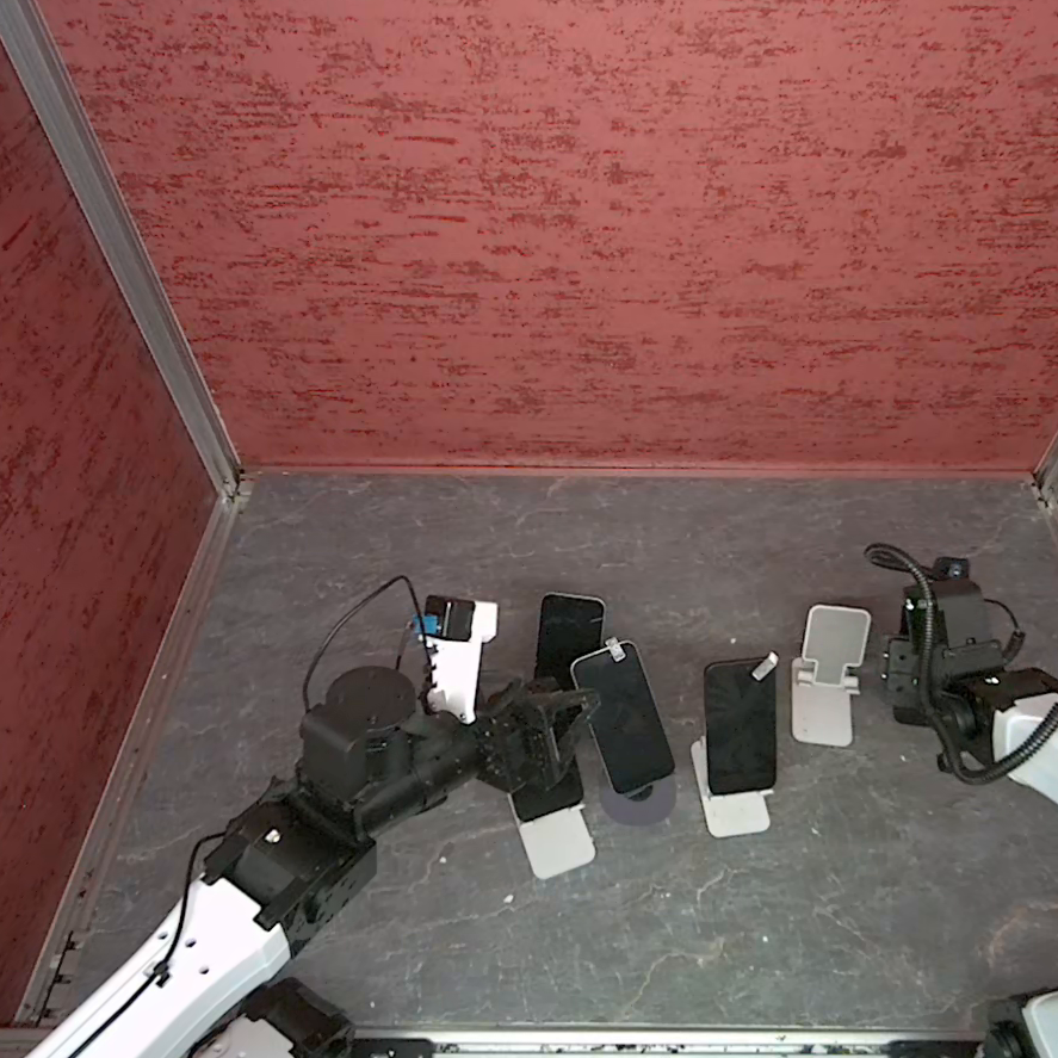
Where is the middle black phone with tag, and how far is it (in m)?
(738, 699), 0.887 m
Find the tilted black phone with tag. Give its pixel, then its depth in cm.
(619, 695), 85.2 cm
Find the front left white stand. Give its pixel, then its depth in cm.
(556, 841), 89.1 cm
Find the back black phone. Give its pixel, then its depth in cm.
(567, 625), 94.5 cm
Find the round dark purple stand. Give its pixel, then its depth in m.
(647, 805), 0.926 m
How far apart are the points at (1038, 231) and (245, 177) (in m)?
0.880
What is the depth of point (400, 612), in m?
1.088
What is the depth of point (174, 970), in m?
0.481
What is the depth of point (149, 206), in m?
0.960
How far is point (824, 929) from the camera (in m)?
0.850
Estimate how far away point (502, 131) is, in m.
0.880
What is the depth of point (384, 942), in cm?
83.9
